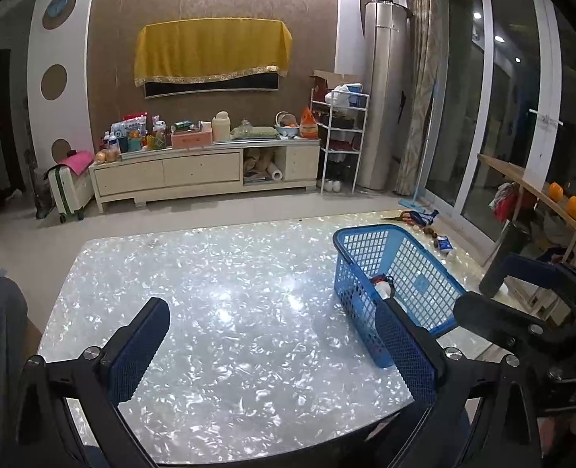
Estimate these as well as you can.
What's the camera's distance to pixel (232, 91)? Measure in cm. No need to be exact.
Measured from the camera, pixel (232, 91) is 167cm away.
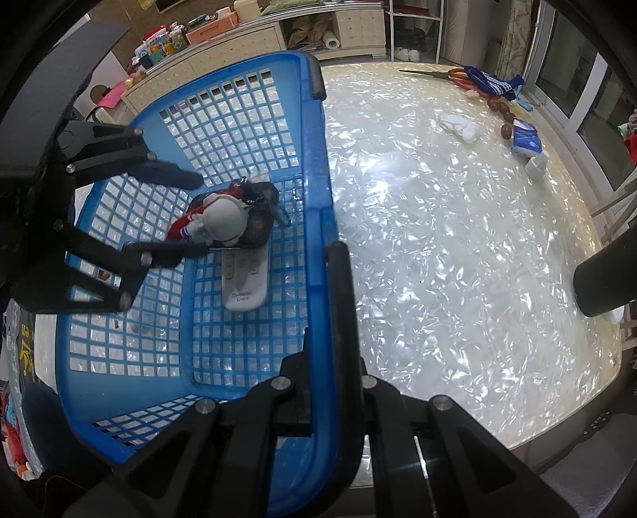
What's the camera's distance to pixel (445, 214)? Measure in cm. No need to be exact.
Measured from the camera, pixel (445, 214) is 23cm away.
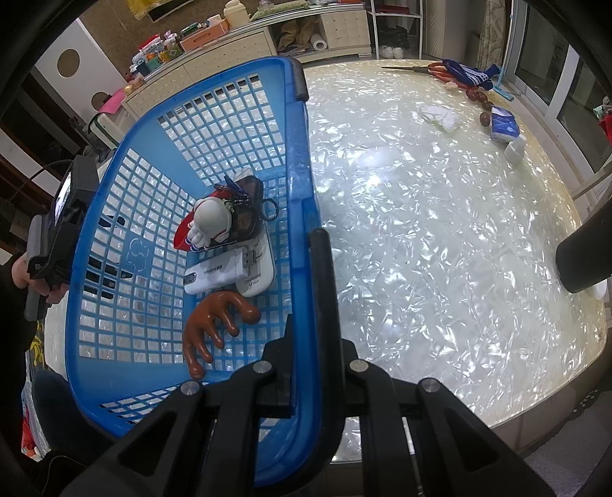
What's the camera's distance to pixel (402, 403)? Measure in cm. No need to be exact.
Measured from the camera, pixel (402, 403) is 6cm away.
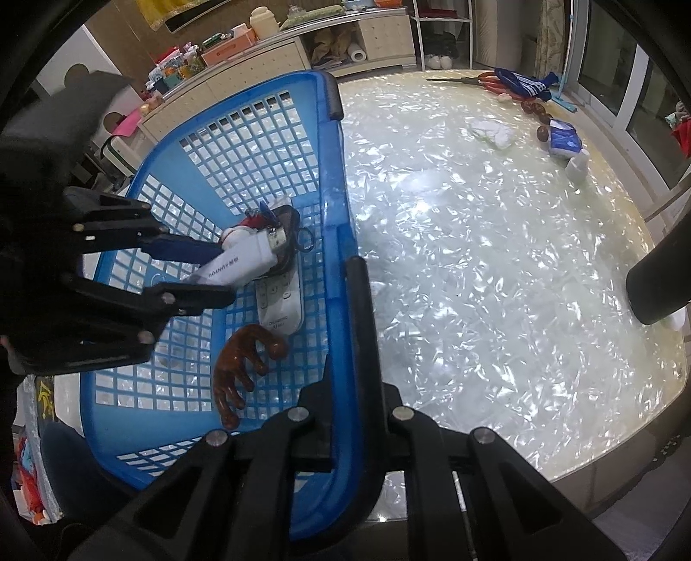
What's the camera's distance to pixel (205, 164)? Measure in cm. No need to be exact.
Measured from the camera, pixel (205, 164) is 21cm away.
